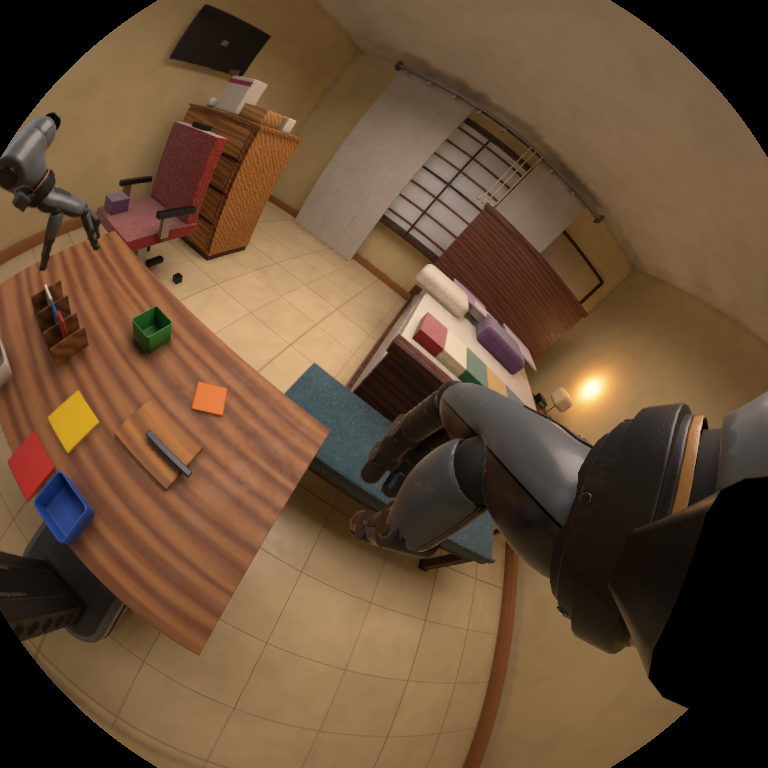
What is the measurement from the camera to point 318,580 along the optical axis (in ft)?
3.451

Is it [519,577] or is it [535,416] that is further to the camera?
[519,577]

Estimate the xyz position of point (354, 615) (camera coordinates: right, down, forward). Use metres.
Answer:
(-0.151, 1.185, 1.010)

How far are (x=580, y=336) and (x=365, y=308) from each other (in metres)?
2.960

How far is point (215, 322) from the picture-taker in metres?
1.585

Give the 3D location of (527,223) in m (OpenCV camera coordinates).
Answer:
(1.760, -1.968, 2.557)

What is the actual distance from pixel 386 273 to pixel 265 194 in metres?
2.223

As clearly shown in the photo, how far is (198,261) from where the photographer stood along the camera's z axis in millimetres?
1777

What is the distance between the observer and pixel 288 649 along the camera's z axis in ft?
2.389

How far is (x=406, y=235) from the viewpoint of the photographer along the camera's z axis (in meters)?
3.282

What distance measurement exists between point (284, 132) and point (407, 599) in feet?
11.092

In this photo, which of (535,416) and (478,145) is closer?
(535,416)

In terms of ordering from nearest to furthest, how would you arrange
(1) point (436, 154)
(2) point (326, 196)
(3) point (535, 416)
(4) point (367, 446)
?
1. (3) point (535, 416)
2. (4) point (367, 446)
3. (1) point (436, 154)
4. (2) point (326, 196)

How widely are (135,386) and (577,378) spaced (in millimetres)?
3654

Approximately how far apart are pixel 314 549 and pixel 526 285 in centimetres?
309.4

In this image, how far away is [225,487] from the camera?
0.426m

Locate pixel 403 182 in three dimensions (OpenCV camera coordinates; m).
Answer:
(0.244, -2.524, 2.703)

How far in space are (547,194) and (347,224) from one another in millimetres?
2656

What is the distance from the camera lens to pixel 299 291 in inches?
93.88

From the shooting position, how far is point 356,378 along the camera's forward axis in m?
1.540

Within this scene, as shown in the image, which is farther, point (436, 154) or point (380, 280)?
point (380, 280)

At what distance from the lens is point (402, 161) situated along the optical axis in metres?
2.539

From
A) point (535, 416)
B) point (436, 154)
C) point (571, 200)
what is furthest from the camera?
point (436, 154)
